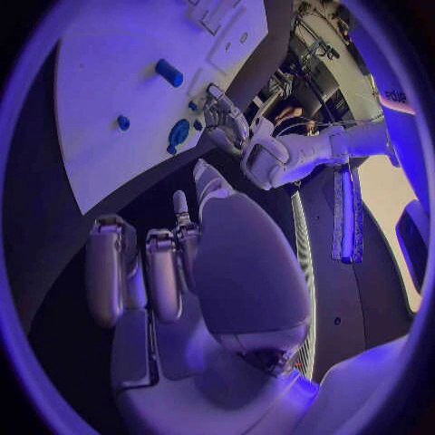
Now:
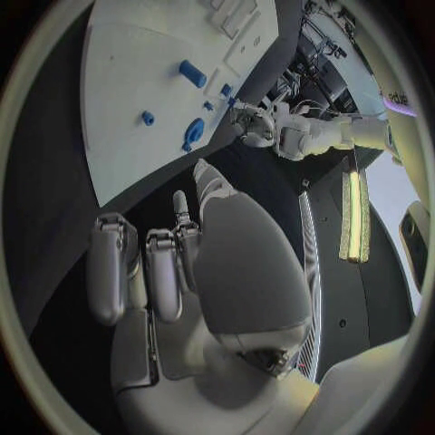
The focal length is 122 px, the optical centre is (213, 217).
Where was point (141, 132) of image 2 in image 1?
[118, 138]
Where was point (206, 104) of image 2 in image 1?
[190, 104]
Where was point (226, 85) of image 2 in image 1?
[211, 85]
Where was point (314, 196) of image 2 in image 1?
[307, 196]
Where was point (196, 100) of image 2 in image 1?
[178, 100]
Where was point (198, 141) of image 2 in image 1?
[183, 144]
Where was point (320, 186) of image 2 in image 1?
[312, 186]
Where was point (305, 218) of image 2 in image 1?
[298, 219]
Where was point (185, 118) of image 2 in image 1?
[167, 120]
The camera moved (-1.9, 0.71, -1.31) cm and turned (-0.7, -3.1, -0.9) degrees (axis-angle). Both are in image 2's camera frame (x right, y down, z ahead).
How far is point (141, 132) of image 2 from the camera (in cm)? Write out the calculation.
Match in image 1: (118, 138)
Lens distortion: too large to triangulate
Depth by eye ~ 14.8 cm
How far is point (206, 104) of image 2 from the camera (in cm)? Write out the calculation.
Match in image 1: (190, 104)
Lens distortion: too large to triangulate
Depth by eye ~ 23.1 cm
